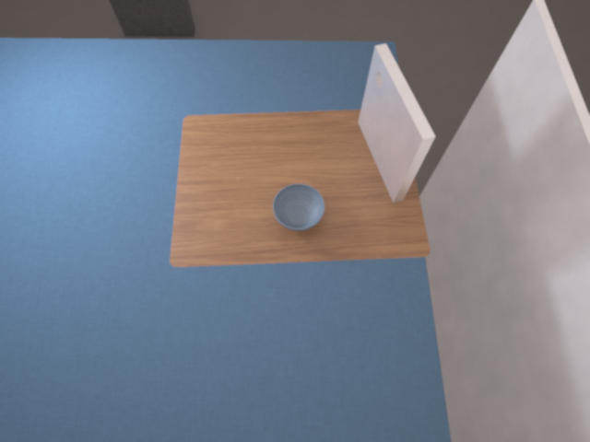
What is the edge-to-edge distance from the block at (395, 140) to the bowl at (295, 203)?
5 inches
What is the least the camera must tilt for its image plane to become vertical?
64 degrees
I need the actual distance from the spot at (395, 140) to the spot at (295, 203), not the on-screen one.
8 inches
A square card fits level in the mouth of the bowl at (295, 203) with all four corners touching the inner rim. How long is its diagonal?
4 inches
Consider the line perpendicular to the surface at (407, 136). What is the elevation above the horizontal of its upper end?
0 degrees
